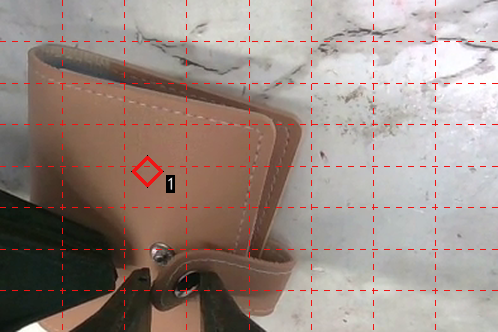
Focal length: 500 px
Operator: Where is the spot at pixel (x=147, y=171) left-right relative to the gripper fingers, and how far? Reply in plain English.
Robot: Roughly 8 millimetres to the left for the spot at pixel (x=147, y=171).
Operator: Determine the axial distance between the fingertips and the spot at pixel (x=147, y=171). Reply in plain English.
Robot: Around 17 millimetres forward.
